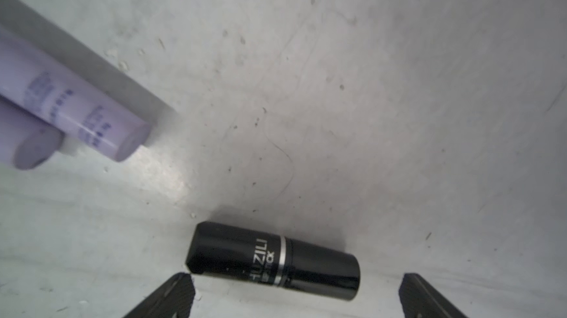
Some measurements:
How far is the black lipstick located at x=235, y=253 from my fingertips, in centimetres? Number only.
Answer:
3.1
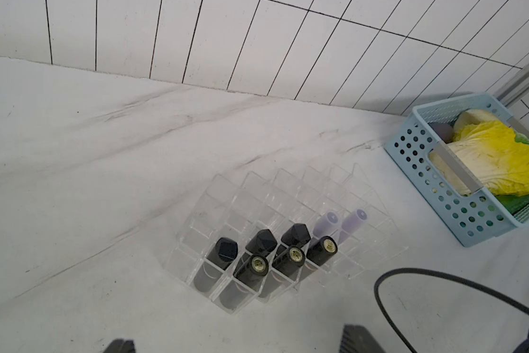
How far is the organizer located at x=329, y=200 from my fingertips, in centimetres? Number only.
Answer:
37.5
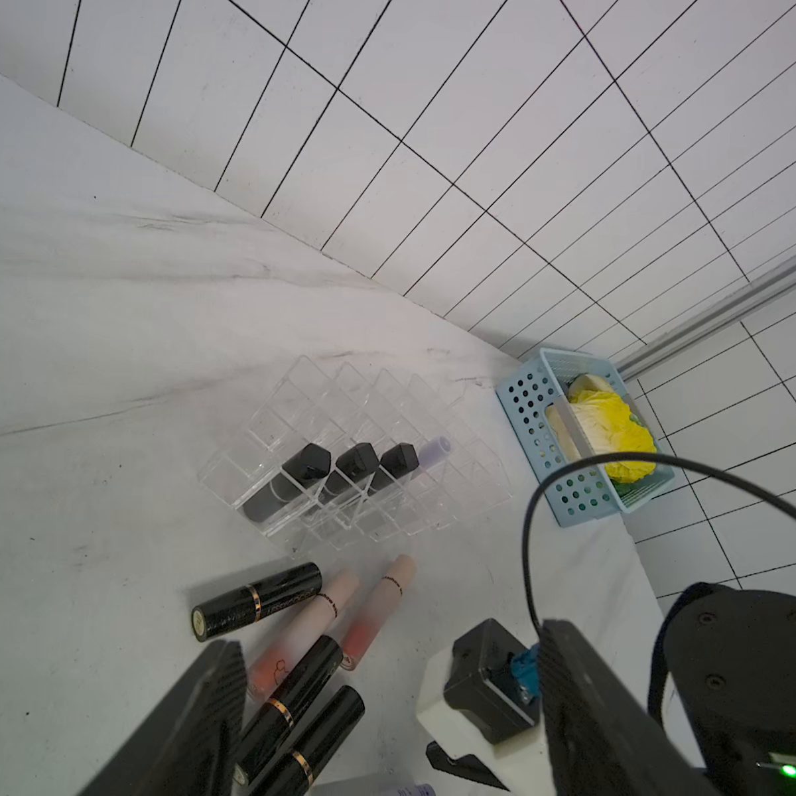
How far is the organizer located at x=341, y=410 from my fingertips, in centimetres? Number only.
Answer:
31.1
